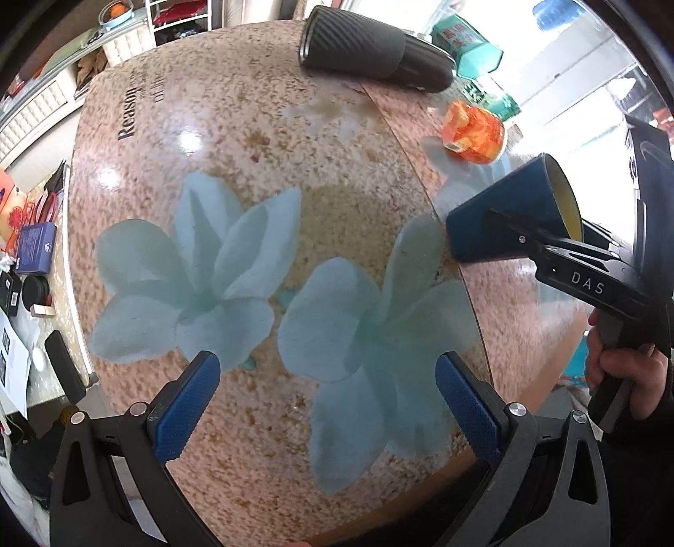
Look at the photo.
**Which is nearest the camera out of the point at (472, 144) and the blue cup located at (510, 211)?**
The blue cup located at (510, 211).

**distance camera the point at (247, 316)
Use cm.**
16.9 centimeters.

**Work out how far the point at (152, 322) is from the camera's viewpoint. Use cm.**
15.0 centimeters.

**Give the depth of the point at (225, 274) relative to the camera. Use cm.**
16.9 centimeters.

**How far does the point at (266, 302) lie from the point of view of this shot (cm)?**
17.4 centimeters.

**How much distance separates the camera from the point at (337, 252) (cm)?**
19.2 centimeters.

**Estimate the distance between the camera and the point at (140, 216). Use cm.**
15.6 centimeters.

